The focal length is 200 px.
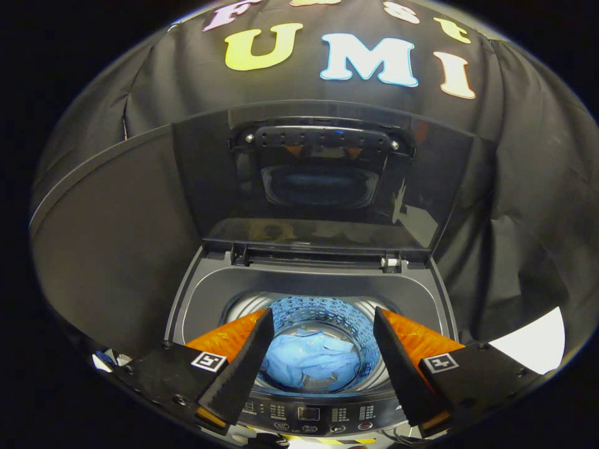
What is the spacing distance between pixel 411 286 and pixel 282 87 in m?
0.781

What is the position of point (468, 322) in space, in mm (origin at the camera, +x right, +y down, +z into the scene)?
(714, 491, 551)

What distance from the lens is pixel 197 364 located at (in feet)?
0.198

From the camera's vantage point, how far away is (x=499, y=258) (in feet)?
1.649

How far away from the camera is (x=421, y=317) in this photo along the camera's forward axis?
0.178 m

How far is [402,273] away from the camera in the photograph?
8.42 inches

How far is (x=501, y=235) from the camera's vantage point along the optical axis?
510 millimetres

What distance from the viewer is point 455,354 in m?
0.053

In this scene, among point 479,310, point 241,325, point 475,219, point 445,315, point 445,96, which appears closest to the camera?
point 241,325

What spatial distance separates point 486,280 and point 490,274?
0.126 ft

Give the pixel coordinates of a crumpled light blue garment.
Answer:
(309, 362)

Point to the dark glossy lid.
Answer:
(324, 181)

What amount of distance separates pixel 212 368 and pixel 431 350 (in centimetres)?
10.8

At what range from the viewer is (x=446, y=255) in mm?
815

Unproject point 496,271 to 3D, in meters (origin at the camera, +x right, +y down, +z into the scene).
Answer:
(0.772, 0.209, 0.501)

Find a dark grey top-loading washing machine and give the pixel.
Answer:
[311,295]

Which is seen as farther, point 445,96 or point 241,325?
point 445,96

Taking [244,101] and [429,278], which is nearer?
[429,278]

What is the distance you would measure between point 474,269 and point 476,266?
1.6cm

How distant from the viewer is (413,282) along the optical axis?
20.3 centimetres
